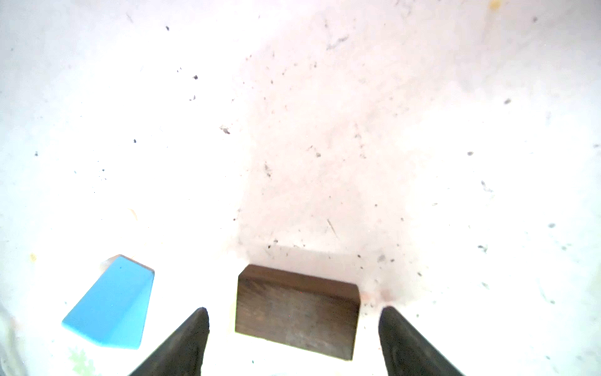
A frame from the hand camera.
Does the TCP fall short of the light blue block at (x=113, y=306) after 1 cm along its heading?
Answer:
Yes
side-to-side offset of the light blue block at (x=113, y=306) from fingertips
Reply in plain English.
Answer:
For the light blue block at (x=113, y=306): 10 cm left.
